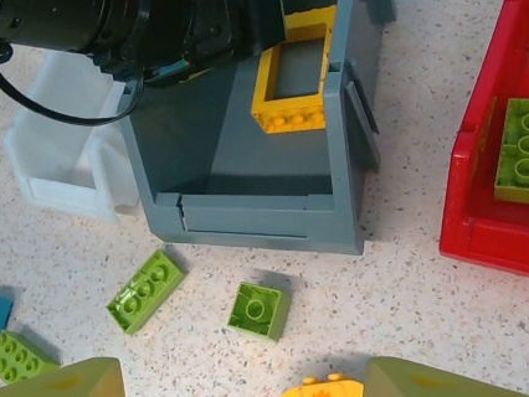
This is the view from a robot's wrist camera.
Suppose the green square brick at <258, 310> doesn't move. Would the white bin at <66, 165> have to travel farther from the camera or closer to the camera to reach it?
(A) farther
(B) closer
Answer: (B)
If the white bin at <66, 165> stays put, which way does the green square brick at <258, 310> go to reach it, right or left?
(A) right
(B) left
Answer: (B)
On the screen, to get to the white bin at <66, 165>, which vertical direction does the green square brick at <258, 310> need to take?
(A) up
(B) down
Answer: (A)
